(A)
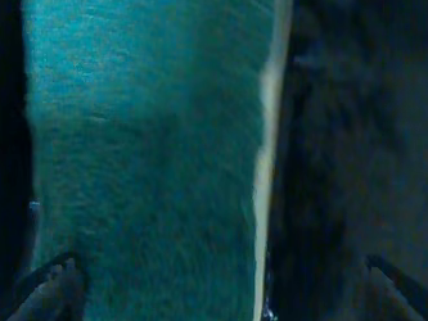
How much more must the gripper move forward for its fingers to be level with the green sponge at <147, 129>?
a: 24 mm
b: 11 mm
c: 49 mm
b
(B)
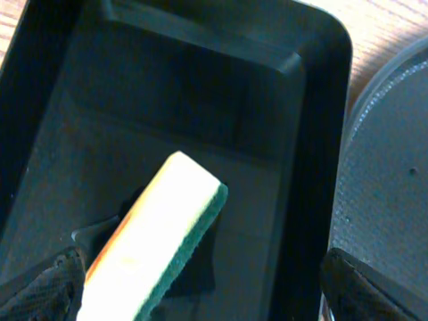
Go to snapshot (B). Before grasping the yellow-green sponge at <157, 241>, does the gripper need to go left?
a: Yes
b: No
a
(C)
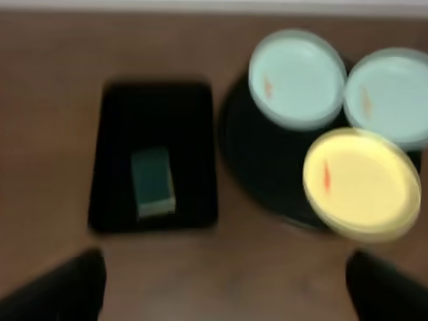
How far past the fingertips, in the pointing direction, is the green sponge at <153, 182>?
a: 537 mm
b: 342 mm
b
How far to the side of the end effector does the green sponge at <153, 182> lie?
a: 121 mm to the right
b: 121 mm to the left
b
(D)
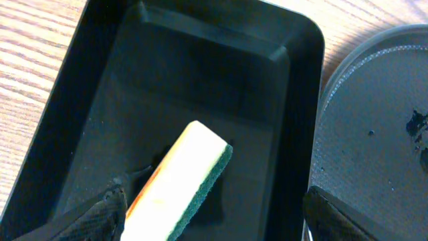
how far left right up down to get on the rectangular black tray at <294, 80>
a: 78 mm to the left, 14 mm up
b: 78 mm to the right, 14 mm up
b
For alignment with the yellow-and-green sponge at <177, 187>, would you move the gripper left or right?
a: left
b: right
a
